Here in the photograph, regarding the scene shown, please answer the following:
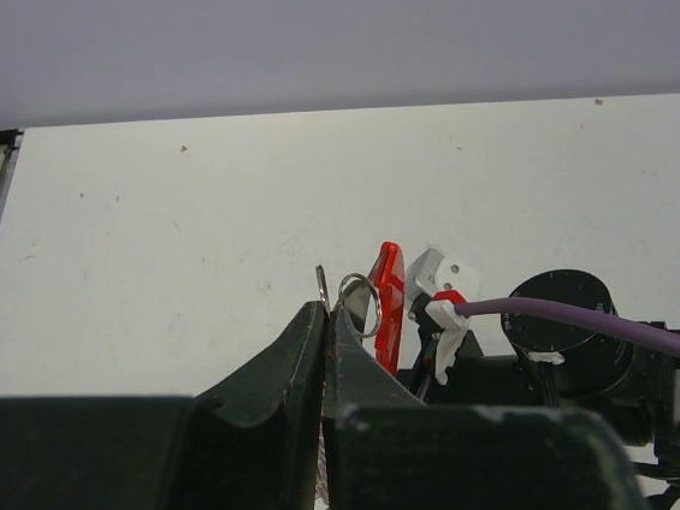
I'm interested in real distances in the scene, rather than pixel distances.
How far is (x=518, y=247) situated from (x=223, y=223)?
34.8 cm

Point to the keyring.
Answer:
(379, 309)

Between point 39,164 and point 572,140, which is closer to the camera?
point 39,164

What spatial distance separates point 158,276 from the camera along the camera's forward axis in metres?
0.501

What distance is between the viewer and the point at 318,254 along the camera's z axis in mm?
534

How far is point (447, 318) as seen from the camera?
273 mm

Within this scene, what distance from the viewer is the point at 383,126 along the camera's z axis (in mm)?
668

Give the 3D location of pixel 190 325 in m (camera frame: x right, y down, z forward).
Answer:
(-0.149, 0.070, 0.471)

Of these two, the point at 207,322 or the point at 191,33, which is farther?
the point at 191,33

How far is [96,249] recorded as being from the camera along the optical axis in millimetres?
515

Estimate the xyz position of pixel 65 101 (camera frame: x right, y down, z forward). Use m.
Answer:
(-0.346, -0.194, 0.595)

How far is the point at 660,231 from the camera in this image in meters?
0.595

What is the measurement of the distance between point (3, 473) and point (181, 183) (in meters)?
0.582

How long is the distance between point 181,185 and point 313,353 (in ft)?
1.708

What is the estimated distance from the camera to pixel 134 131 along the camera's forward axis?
624 millimetres

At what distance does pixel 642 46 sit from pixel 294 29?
52.6 cm

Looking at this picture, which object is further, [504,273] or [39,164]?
[39,164]

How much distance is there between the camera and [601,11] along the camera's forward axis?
2.106 feet
